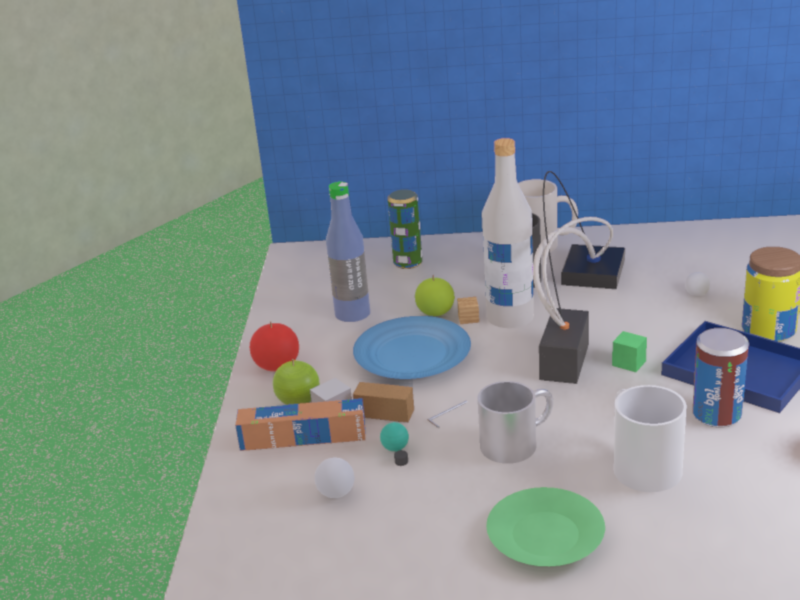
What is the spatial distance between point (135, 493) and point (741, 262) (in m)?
1.58

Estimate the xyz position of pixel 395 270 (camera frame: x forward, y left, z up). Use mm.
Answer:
(1986, 8, 52)

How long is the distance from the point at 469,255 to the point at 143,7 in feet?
7.32

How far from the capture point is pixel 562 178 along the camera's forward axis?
211.8 centimetres

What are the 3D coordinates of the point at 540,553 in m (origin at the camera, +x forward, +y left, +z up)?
(1.326, -0.166, -0.300)

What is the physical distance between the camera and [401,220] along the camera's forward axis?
193.6 centimetres

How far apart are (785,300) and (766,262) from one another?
63 millimetres

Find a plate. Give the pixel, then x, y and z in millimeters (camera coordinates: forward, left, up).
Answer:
(411, 347), at (1750, -18, -74)

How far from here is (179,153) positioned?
408.2 centimetres

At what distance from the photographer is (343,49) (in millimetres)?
2009

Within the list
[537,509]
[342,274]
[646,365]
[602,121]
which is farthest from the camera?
[602,121]

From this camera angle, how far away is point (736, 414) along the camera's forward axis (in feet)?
4.95

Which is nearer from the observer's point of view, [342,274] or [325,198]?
[342,274]

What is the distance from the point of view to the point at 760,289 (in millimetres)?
1652

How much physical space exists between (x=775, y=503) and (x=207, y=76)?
123.39 inches

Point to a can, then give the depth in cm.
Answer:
(405, 229), 194.4 cm

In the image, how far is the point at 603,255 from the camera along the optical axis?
1919 mm

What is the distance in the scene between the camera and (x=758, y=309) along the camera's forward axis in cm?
166.9
